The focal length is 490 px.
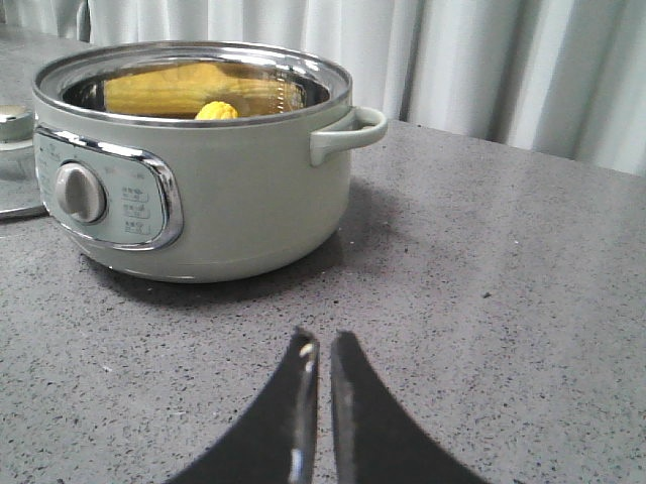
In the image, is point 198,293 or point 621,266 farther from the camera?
point 621,266

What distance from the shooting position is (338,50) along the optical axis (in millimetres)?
724

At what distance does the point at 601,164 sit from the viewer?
24.99 inches

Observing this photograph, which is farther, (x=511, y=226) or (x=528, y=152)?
(x=528, y=152)

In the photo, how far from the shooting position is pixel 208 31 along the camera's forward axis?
2.756ft

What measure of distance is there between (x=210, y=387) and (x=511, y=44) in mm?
537

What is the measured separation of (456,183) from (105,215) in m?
0.381

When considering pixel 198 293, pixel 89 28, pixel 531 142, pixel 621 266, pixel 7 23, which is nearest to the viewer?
pixel 198 293

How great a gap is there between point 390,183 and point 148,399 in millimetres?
354

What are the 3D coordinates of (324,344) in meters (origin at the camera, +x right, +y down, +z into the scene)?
(-0.002, 0.076, 0.330)

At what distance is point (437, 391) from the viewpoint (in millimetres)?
301

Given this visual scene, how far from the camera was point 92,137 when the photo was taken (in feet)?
1.006

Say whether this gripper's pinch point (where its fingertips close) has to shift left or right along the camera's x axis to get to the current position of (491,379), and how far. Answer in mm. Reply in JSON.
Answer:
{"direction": "right", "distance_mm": 102}

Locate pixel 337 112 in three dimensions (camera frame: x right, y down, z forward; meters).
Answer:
(0.007, -0.083, 0.344)

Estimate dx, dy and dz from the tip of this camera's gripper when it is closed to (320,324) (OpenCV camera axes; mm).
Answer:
(-5, 33, 229)

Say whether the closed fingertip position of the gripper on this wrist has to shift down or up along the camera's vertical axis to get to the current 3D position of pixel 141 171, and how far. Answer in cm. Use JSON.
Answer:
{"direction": "up", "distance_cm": 6.8}

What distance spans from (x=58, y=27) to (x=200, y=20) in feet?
1.284

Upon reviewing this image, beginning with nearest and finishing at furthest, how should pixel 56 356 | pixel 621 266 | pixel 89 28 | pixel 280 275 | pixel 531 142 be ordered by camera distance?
pixel 56 356 → pixel 280 275 → pixel 621 266 → pixel 531 142 → pixel 89 28

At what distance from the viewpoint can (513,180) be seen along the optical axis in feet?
1.901

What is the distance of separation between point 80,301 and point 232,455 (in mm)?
328

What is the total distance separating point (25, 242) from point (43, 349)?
0.140m

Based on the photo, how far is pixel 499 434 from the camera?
0.912ft

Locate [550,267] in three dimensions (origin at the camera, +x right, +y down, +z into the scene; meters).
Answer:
(0.191, 0.031, 0.425)

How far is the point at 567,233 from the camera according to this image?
47.9cm

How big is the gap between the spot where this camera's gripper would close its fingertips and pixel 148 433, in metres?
0.192

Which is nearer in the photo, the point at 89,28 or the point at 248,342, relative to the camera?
the point at 248,342

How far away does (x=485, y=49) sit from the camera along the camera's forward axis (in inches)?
24.37
